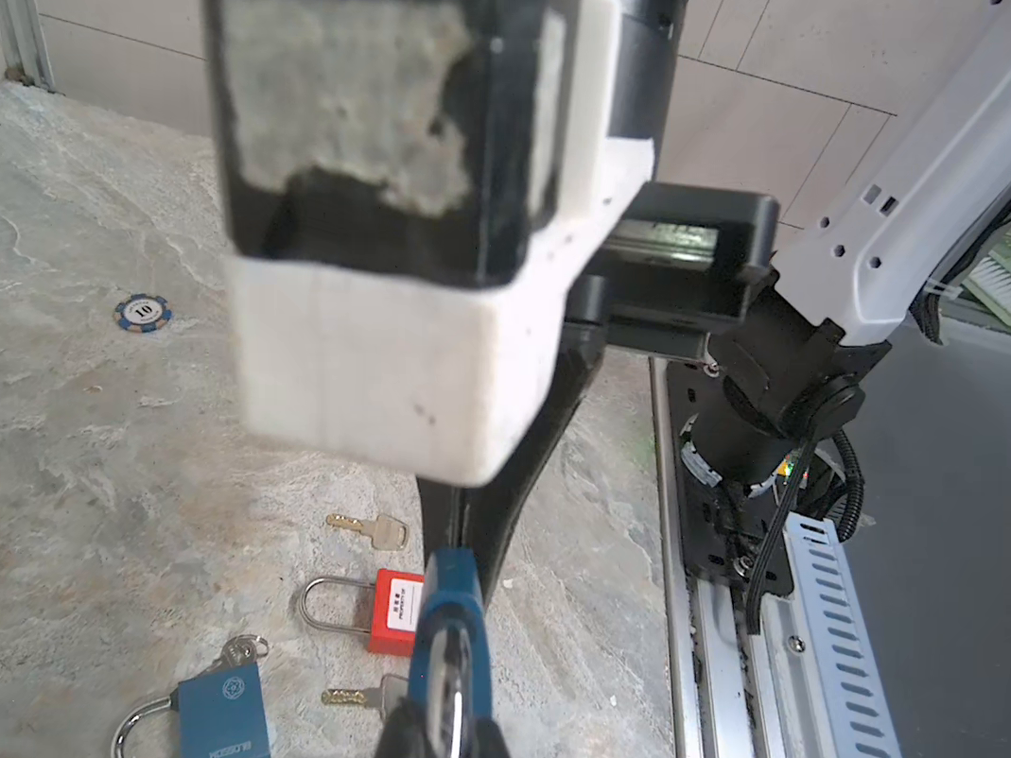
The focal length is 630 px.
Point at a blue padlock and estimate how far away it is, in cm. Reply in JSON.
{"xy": [216, 701], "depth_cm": 30.9}
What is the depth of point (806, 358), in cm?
36.7
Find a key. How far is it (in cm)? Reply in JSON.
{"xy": [386, 532], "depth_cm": 40.2}
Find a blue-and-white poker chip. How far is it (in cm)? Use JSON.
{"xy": [147, 311], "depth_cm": 49.9}
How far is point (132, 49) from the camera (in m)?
0.714
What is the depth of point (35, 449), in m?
0.401
